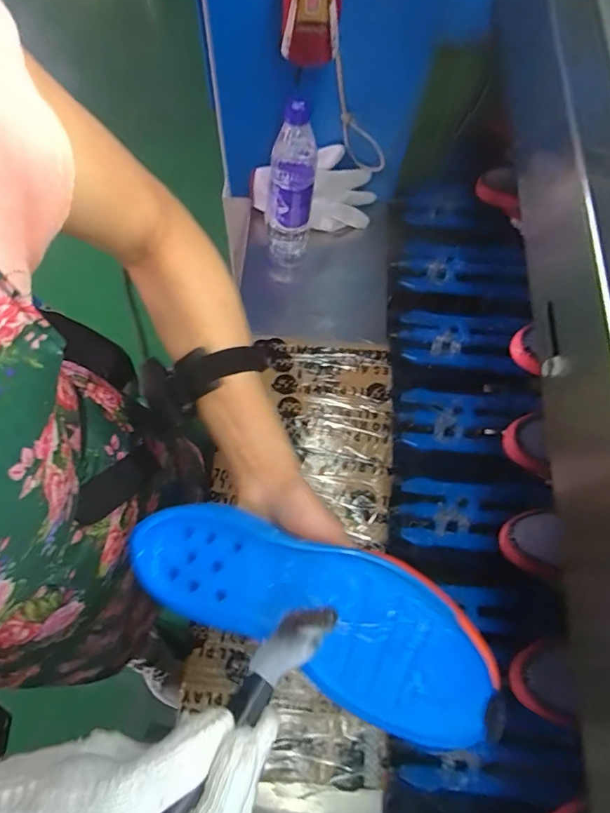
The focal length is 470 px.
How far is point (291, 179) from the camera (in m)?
0.653
